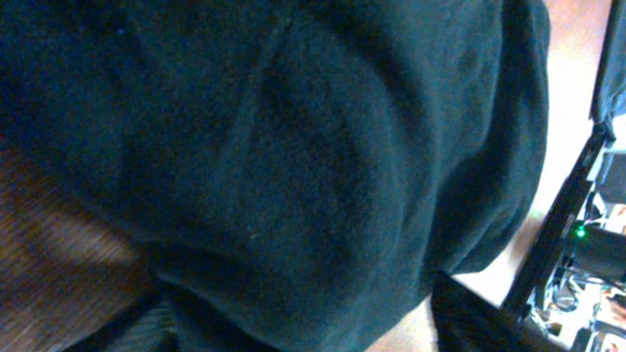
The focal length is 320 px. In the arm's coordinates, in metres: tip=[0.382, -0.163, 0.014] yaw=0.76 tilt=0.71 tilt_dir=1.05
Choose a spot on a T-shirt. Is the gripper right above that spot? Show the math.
T-shirt: at (348, 138)
Spot straight below the gripper: (310, 288)
Offset right in the image ≈ 0.000 m
Offset up in the image ≈ 0.047 m
Image right, in the arm's axes = (cos(yaw), sin(yaw)) = (cos(0.76), sin(0.76)) = (0.725, 0.689)
Image up, in the arm's axes = (-sin(yaw), cos(yaw)) = (-0.689, 0.725)
Move = offset right × image right + offset up × image up = 0.000 × (0.725, 0.689) + 0.047 × (-0.689, 0.725) = (-0.032, 0.034) m
Target = tip + move = (0.382, -0.163) + (-0.032, 0.034) = (0.350, -0.129) m
Length of the move = √((-0.032)² + 0.034²) = 0.047 m
Lined up (within 0.02 m)? 0.047 ≥ 0.02, so no
